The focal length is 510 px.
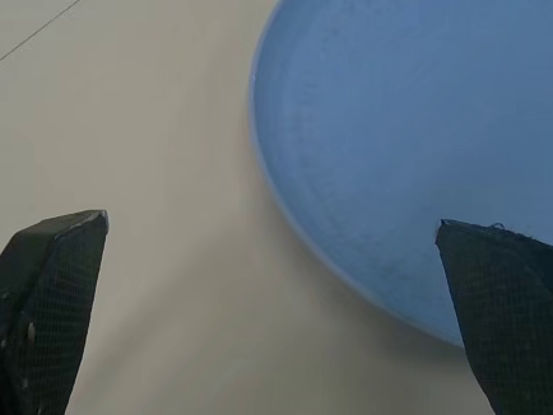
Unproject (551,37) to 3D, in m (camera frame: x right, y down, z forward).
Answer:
(0.102, -0.063, 0.192)

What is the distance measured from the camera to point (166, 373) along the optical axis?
0.160 meters

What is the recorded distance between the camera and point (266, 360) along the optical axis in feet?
0.515

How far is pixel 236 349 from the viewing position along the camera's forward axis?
0.160 m

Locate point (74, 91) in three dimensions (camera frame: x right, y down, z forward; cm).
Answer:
(-9.2, -5.3, 22.2)

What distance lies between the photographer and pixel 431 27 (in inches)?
7.85

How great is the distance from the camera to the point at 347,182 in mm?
177

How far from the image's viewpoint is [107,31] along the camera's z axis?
0.235 metres

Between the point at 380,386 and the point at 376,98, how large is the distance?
102mm

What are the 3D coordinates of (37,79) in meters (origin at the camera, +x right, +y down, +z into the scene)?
(-0.114, -0.061, 0.231)

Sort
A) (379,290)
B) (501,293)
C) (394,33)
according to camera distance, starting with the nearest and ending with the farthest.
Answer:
(501,293)
(379,290)
(394,33)

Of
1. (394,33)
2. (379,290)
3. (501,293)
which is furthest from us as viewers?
(394,33)

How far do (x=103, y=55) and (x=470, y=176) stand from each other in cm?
16.7

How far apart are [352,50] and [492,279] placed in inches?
5.26

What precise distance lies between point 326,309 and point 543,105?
0.105 metres

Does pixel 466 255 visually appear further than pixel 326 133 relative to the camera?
No

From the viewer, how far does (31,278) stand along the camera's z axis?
6.7 cm

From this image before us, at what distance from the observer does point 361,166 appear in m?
0.180

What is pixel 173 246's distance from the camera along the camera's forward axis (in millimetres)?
178

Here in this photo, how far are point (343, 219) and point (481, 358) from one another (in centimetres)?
8.6

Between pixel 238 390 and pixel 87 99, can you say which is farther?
pixel 87 99

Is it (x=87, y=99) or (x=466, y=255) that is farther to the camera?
(x=87, y=99)

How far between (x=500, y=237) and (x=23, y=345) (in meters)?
0.075
